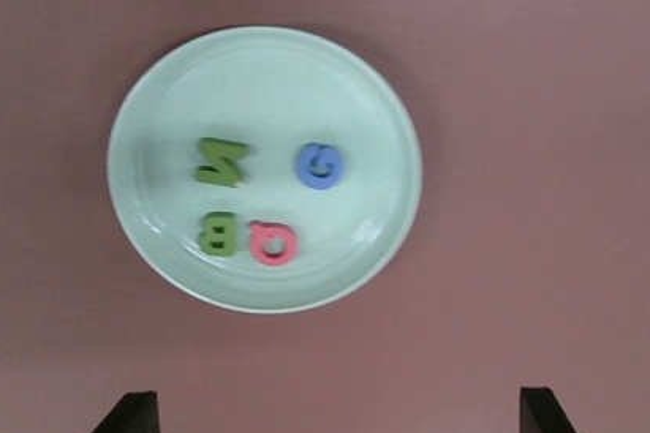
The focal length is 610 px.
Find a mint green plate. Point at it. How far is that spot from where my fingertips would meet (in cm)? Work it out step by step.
Where the fingertips would meet: at (339, 400), depth: about 16.4 cm
Mint green plate: at (272, 89), depth: about 39.2 cm
Ahead = object depth - fingertip depth = 39.2 - 16.4 = 22.8 cm
Right of the fingertips: about -5.8 cm
Down from the fingertips: about -11.6 cm
Straight-line distance = sqrt(ahead^2 + right^2 + down^2) = sqrt(22.8^2 + (-5.8)^2 + (-11.6)^2) = 26.2 cm
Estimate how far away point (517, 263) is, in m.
0.459
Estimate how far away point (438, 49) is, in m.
0.396
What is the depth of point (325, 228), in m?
0.431
